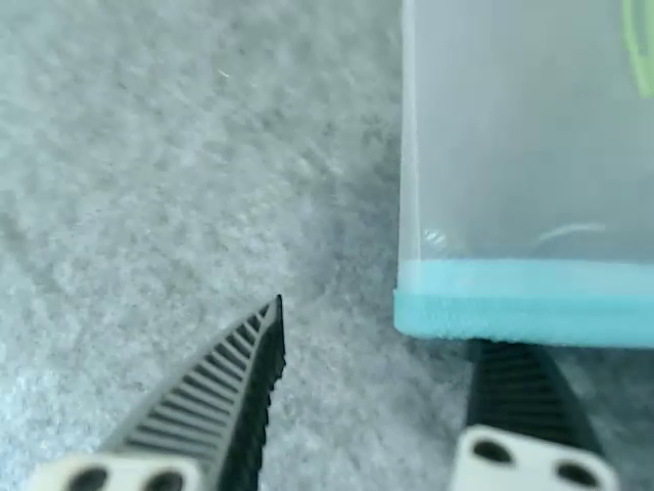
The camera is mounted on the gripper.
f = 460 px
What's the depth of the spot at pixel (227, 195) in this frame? 6.1 inches
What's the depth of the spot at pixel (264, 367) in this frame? 4.2 inches
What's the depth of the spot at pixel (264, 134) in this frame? 5.9 inches
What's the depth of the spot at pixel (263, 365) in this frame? 4.1 inches
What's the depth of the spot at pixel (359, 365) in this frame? 5.4 inches
